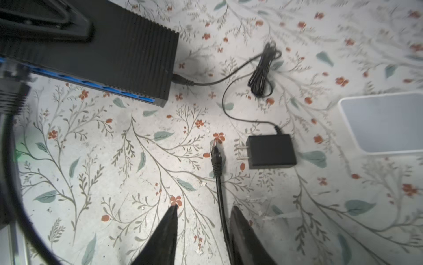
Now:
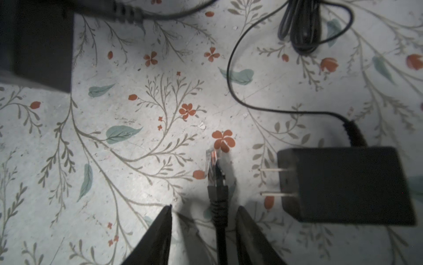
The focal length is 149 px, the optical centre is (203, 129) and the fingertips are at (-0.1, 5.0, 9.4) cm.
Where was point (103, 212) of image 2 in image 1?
[152, 177]
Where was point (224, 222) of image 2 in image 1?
[219, 173]
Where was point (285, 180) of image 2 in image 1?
[248, 152]
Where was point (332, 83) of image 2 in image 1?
[271, 110]
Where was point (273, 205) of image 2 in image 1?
[244, 168]
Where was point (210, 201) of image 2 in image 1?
[212, 166]
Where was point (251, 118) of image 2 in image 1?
[232, 126]
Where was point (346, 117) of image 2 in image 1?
[276, 124]
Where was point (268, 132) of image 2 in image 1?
[241, 133]
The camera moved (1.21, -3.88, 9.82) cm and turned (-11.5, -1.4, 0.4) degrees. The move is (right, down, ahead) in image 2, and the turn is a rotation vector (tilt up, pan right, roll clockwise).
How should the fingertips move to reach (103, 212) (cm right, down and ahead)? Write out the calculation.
Match in image 1: (152, 177)
Lens distortion: small
Corrected for the turn = (152, 177) rotated by (11.5, 1.4, -0.4) degrees = (158, 146)
Parallax in y = 146 − 212 = -66 px
Pixels from centre = 146 − 129 = 17 px
Depth = (focal length × move down − pixels from centre × move ahead) ÷ parallax = (149 × (-3.88) − 17 × 9.82) ÷ (-66) = (-578.12 − 166.94) ÷ (-66) = -745.06 ÷ (-66) = 11.3 cm
Right of the camera ≈ -7.6 cm
Down from the camera ≈ 6.0 cm
Offset = (right, down, depth) − fingertips = (-7.6, 6.0, 11.3) − (-0.1, 5.0, 9.4) = (-7.5, 1.0, 1.9) cm
Between the fingers? no
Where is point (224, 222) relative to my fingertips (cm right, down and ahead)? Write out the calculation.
Match in image 1: (219, 173)
Lens distortion: small
Corrected for the turn = (219, 173) rotated by (11.5, 1.4, -0.4) degrees = (222, 142)
Parallax in y = 142 − 222 = -80 px
Pixels from centre = 142 − 129 = 13 px
Depth = (focal length × move down − pixels from centre × move ahead) ÷ parallax = (149 × (-3.88) − 13 × 9.82) ÷ (-80) = (-578.12 − 127.66) ÷ (-80) = -705.78 ÷ (-80) = 8.8 cm
Right of the camera ≈ 1.2 cm
Down from the camera ≈ 5.2 cm
Offset = (right, down, depth) − fingertips = (1.2, 5.2, 8.8) − (-0.1, 5.0, 9.4) = (1.3, 0.2, -0.6) cm
Between the fingers? yes
